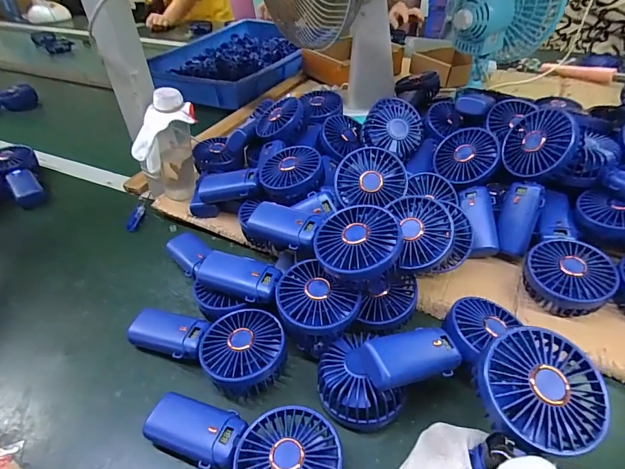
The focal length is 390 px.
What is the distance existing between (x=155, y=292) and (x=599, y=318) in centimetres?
53.1

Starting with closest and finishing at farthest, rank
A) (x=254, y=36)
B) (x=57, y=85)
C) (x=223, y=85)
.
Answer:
(x=223, y=85) → (x=254, y=36) → (x=57, y=85)

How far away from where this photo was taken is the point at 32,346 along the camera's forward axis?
0.47m

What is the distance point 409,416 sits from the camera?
0.38 metres

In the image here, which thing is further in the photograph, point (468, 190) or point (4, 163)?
point (4, 163)

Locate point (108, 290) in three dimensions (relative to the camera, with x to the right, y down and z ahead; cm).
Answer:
(-27.0, 7.5, 52.0)

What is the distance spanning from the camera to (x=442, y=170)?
55.5 cm

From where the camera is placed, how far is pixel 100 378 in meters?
0.42

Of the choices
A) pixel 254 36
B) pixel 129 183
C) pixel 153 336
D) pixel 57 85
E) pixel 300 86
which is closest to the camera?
pixel 153 336

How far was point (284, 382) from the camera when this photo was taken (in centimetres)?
42.1

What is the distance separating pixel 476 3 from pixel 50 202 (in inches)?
33.20

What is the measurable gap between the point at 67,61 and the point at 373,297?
169.5cm

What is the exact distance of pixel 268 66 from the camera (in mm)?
1039

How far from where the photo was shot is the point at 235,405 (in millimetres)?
403

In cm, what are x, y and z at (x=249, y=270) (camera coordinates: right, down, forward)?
(-7.1, 4.0, 43.9)

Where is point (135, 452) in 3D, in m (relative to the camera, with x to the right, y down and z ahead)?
(-0.165, 0.203, 0.366)

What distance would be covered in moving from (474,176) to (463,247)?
0.369ft

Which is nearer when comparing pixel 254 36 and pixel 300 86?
pixel 300 86

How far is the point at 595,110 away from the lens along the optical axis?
2.247 ft

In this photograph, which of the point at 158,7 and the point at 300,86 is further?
the point at 158,7

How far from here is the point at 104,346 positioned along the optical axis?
45.1cm

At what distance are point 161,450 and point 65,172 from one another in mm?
613

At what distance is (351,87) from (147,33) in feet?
4.10
